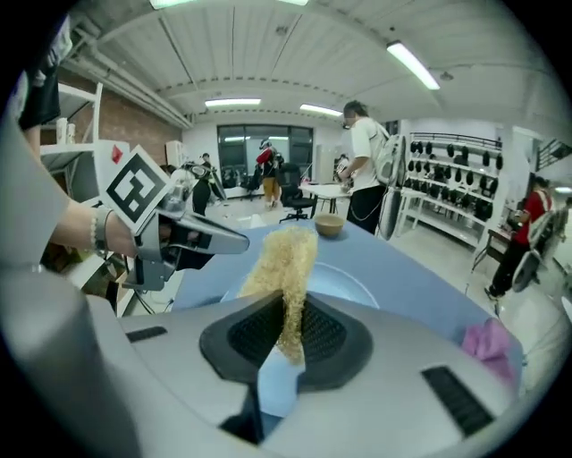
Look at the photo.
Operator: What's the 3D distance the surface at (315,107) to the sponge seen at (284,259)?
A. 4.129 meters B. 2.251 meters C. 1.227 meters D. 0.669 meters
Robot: A
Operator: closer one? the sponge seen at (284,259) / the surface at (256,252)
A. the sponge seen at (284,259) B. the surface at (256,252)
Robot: A
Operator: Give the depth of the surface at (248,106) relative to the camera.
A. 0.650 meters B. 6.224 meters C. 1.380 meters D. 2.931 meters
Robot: D
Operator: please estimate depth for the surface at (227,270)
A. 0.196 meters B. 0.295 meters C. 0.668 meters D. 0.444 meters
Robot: B
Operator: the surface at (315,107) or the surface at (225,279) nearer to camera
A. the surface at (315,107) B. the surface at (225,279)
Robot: B
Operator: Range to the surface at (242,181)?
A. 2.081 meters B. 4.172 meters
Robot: B
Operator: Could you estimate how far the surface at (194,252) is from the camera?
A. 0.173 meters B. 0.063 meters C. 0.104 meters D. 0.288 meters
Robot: A
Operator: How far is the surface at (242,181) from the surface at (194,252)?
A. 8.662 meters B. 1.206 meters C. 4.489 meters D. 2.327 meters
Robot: C
